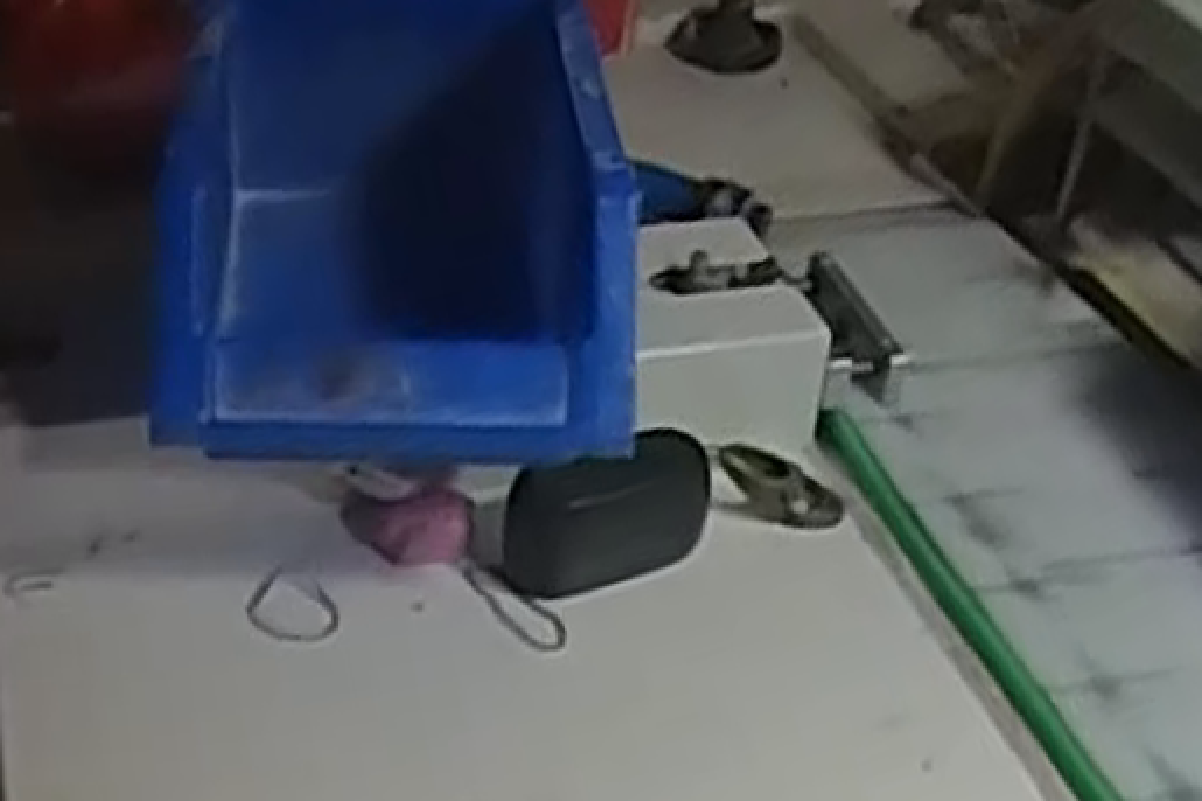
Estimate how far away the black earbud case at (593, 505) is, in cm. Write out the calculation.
Opposite edges: (501, 550), (710, 482)
Physical size ≈ 6.2 cm
Size in pixels = √((710 − 501)² + (550 − 482)²) = 220 px
Focal length ≈ 1820 px
Depth = focal length × physical size ÷ size in pixels = 1820 × 6.2 ÷ 220 = 51.3 cm
